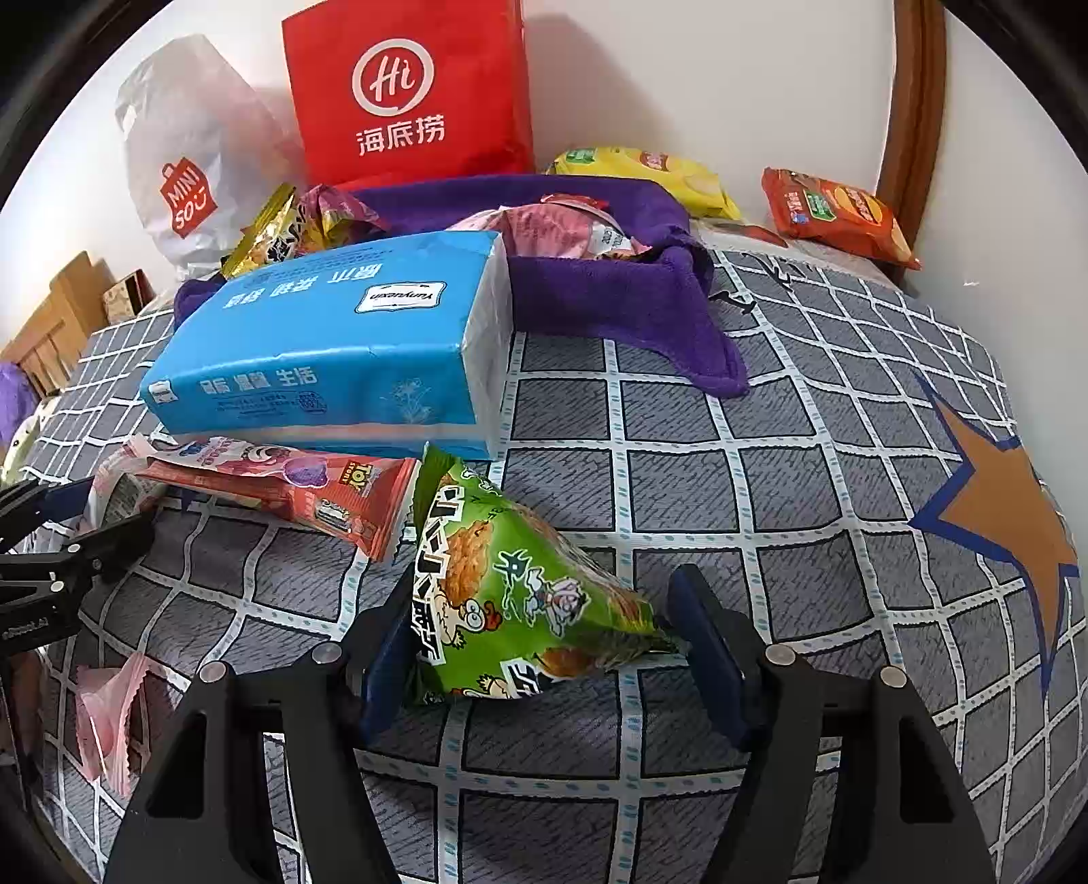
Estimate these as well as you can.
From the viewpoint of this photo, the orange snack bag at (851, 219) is 11.9in away.
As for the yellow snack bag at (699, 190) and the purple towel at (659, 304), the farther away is the yellow snack bag.
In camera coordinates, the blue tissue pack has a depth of 4.1in.
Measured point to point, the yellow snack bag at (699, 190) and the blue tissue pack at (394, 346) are 13.7in apart.
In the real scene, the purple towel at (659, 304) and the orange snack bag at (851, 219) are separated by 13.9in, point to point.
